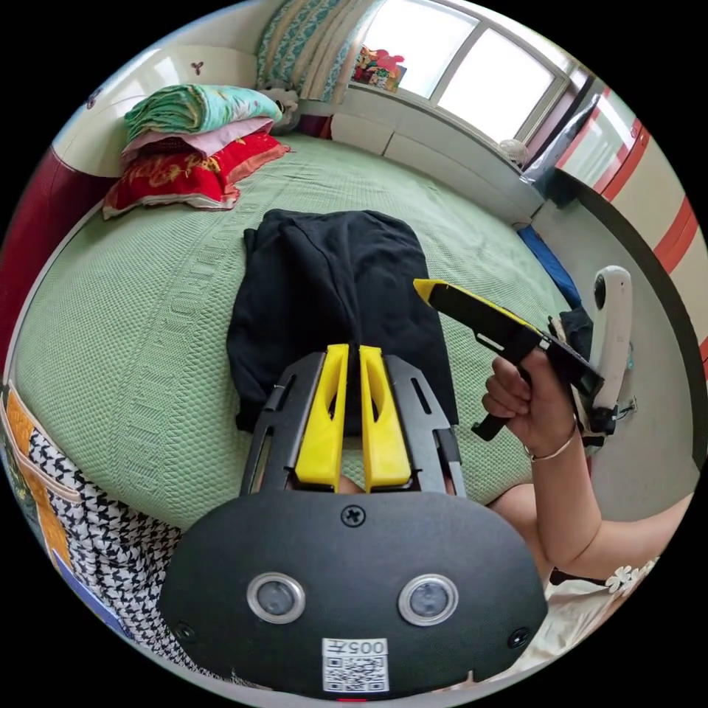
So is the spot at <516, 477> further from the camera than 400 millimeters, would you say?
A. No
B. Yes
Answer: A
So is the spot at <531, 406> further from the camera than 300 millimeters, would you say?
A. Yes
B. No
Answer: B
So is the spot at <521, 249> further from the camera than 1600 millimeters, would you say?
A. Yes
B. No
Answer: B
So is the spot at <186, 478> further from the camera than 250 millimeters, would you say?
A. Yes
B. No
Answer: B
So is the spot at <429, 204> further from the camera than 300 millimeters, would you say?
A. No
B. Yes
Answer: B
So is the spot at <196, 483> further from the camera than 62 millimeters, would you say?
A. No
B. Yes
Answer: B
